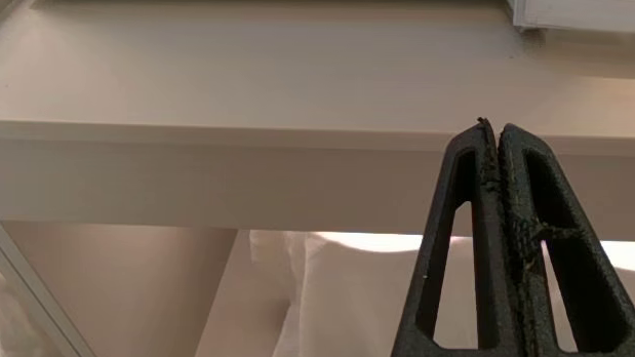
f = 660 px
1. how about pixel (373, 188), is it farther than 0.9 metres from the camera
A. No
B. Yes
A. No
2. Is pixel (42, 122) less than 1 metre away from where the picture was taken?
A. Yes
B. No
A. Yes
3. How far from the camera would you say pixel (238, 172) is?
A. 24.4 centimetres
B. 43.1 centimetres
B. 43.1 centimetres
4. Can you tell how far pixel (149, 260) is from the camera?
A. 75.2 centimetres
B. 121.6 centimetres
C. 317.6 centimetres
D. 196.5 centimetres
A. 75.2 centimetres
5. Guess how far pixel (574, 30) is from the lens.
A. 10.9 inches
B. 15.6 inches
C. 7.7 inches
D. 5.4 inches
B. 15.6 inches
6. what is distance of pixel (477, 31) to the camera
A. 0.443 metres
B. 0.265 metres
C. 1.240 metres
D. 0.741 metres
A. 0.443 metres
